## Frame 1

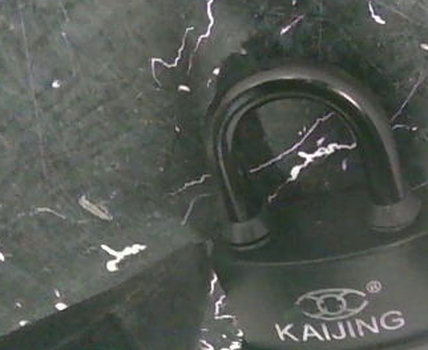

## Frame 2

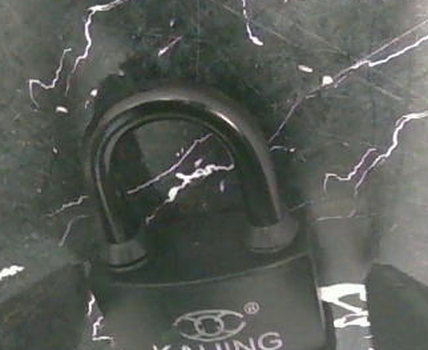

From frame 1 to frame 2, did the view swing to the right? yes
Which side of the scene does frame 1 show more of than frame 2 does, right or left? left
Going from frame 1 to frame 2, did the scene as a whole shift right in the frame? no
